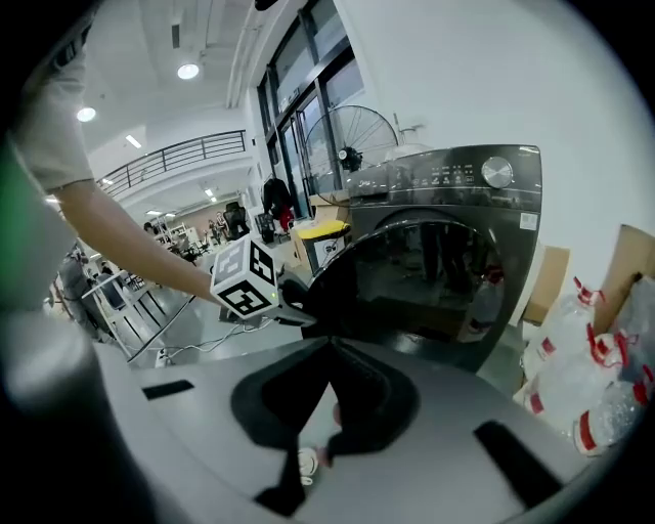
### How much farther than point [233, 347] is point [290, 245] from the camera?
2.15 m

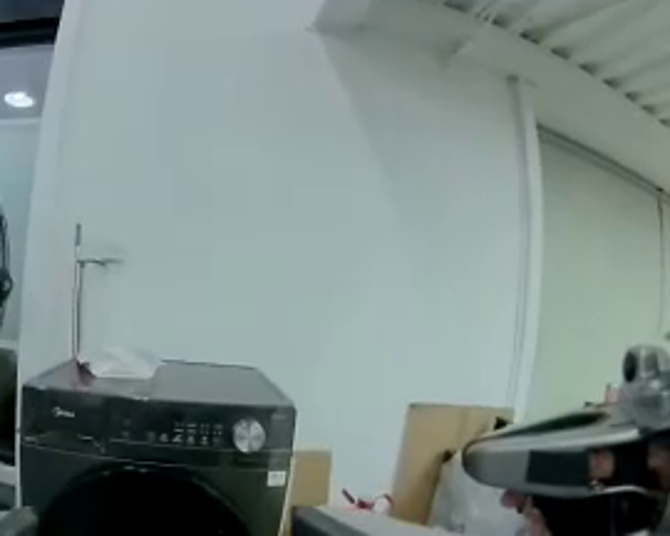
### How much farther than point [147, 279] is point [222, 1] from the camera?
0.28 m

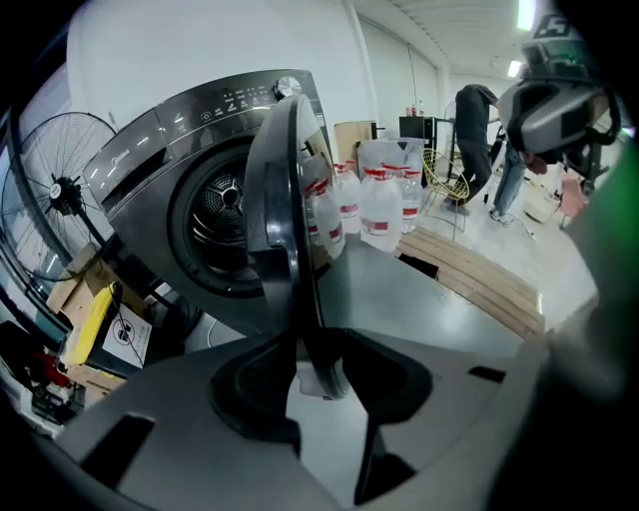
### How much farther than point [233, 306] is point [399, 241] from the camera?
0.61 m

